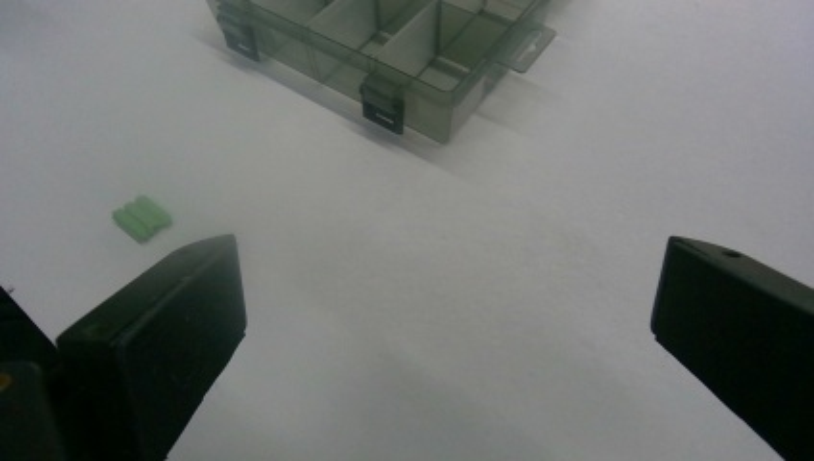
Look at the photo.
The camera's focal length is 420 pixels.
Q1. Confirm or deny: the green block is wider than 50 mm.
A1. No

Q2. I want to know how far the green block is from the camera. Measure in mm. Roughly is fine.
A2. 224 mm

